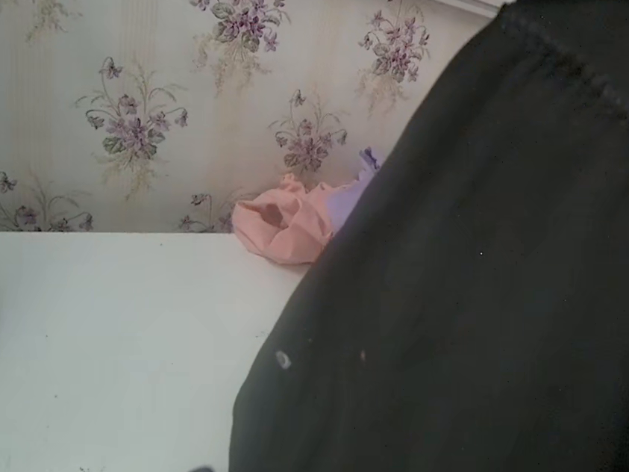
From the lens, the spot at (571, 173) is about 9 centimeters away.
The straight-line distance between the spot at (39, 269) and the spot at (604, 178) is 68 centimeters.
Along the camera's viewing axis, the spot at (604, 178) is 9 centimeters out.
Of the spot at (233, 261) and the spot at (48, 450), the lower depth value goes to the spot at (48, 450).
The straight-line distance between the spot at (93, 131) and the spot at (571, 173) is 74 centimeters.
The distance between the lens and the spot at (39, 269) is 67 centimeters.
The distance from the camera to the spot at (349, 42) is 77 centimeters.
